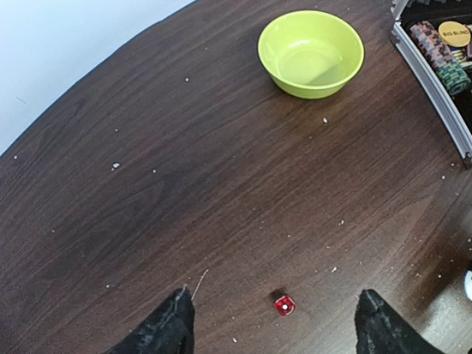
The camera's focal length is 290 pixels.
I need to center on the tiny red die. Shift left or right?
Right
Would you say the lime-green bowl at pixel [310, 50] is left or right of the gripper?
Right
Which one, up or down in the camera frame, makes the tool point straight at the lime-green bowl?
Up
how much further does the gripper need to advance to be level with the tiny red die
(in centimeters)
10.5 cm
